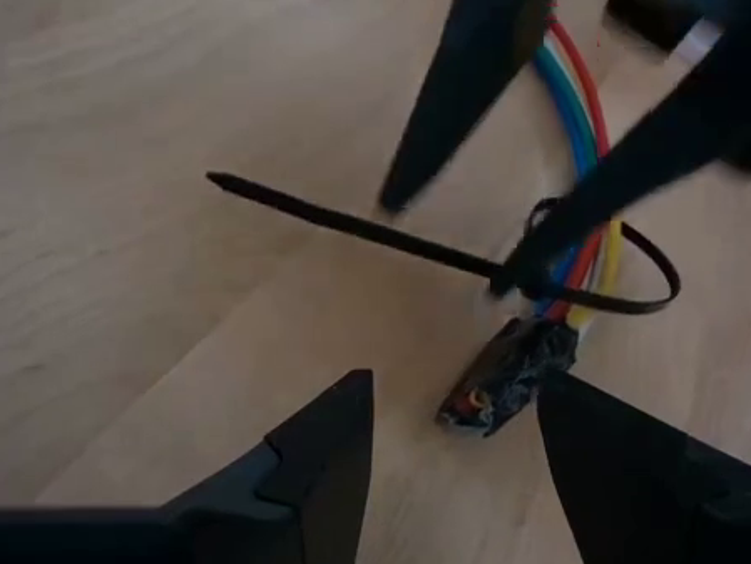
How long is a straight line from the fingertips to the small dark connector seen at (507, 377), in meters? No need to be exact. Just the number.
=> 0.03
